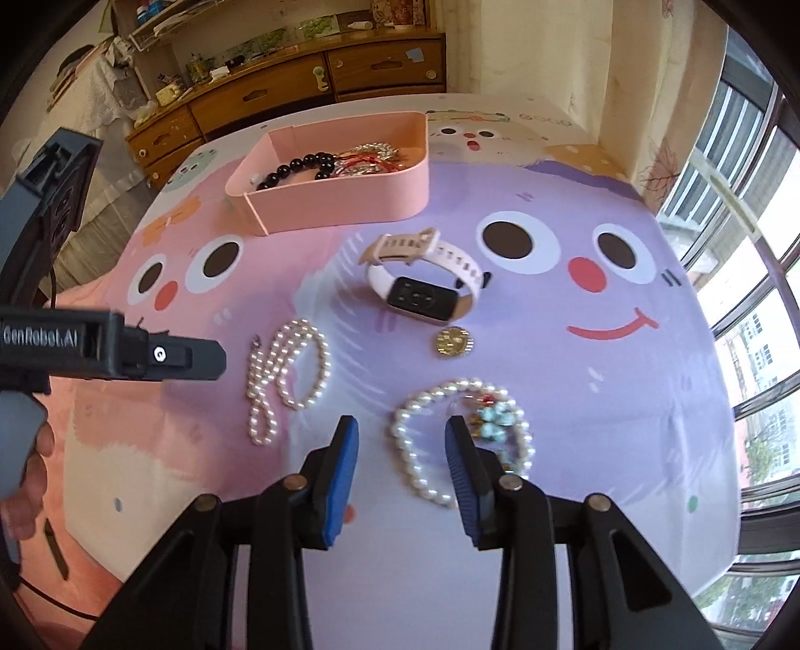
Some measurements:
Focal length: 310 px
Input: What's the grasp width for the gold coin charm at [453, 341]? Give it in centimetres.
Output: 2.3 cm
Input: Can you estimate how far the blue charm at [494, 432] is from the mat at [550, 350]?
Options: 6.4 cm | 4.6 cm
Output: 6.4 cm
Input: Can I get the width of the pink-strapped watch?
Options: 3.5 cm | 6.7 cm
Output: 6.7 cm
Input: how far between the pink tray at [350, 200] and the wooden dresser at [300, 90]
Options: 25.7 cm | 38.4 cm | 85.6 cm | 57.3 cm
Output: 85.6 cm
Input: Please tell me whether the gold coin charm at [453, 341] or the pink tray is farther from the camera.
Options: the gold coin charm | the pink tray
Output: the pink tray
